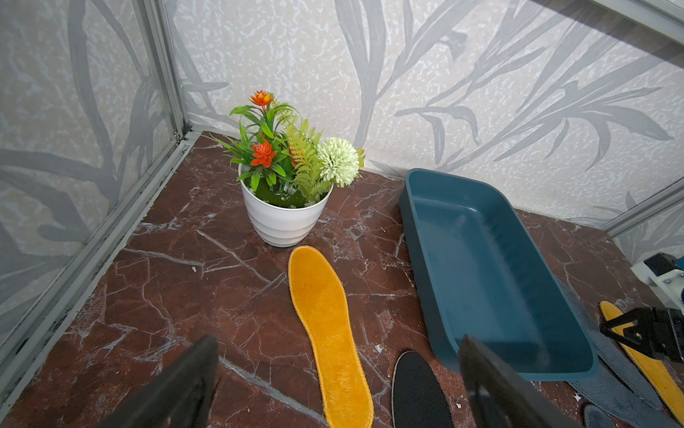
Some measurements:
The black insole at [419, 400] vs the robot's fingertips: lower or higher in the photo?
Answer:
lower
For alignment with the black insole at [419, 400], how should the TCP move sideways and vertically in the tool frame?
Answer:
right 100 mm, down 250 mm
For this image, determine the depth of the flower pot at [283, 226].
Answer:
321 mm
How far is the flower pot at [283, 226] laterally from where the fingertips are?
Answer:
left 76 mm
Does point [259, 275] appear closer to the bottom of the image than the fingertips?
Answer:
no
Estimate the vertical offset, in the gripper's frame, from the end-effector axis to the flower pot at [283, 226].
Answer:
down 73 mm
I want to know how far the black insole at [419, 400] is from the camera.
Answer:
306 mm
